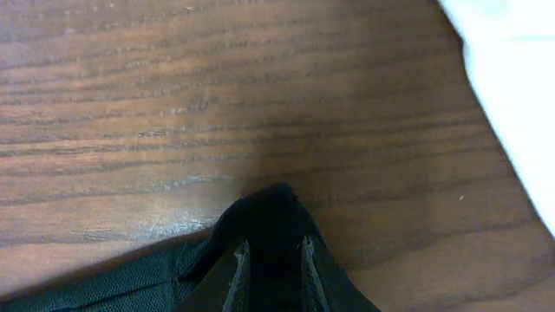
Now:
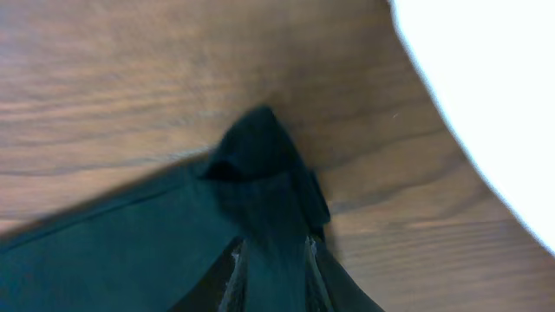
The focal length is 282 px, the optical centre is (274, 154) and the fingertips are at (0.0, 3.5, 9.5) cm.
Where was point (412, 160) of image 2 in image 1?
[484, 262]
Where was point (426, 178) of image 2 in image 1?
[502, 290]
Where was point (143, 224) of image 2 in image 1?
out of view
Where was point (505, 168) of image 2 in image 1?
out of view
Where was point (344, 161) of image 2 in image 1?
[387, 257]
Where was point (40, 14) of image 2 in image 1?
out of view
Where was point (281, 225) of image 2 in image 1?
out of view
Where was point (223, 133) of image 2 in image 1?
[221, 212]
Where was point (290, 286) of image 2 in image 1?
out of view
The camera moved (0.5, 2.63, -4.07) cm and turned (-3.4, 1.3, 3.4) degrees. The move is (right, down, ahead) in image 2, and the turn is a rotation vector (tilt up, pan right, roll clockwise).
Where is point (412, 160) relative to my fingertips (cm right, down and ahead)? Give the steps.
Match in image 1: (484, 262)
Lens distortion: small
Without the rotation = (484, 262) rotated by (3.4, -1.3, -3.4) degrees = (476, 230)
Parallax in y = 230 - 160 = 70 px
Pixels from centre = 230 - 154 = 76 px
Depth = (focal length × move down - pixels from centre × move ahead) / parallax = (282 × 2.63 - 76 × (-4.07)) / 70 = (741.66 - (-309.32)) / 70 = 1050.98 / 70 = 15.0 cm
Right of the camera = (x - centre x) × depth / focal length = (412 - 274) × 15.0 / 282 = 7.3 cm
Down from the camera = (y - centre y) × depth / focal length = (160 - 154) × 15.0 / 282 = 0.3 cm
From the fingertips = (right, down, depth) - fingertips = (7.3, 0.3, 15.0) - (0.0, 3.5, 9.5) = (7.3, -3.2, 5.5) cm
If I closed now, would that point be between the fingertips? no
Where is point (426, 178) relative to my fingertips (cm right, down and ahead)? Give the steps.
Match in image 1: (502, 290)
Lens distortion: small
Without the rotation = (502, 290) rotated by (3.4, -1.3, -3.4) degrees = (493, 255)
Parallax in y = 255 - 178 = 77 px
Pixels from centre = 255 - 154 = 101 px
Depth = (focal length × move down - pixels from centre × move ahead) / parallax = (282 × 2.63 - 101 × (-4.07)) / 77 = (741.66 - (-411.07)) / 77 = 1152.73 / 77 = 15.0 cm
Right of the camera = (x - centre x) × depth / focal length = (426 - 274) × 15.0 / 282 = 8.1 cm
Down from the camera = (y - centre y) × depth / focal length = (178 - 154) × 15.0 / 282 = 1.3 cm
From the fingertips = (right, down, depth) - fingertips = (8.1, 1.3, 15.0) - (0.0, 3.5, 9.5) = (8.1, -2.2, 5.5) cm
If I closed now, would that point be between the fingertips? no
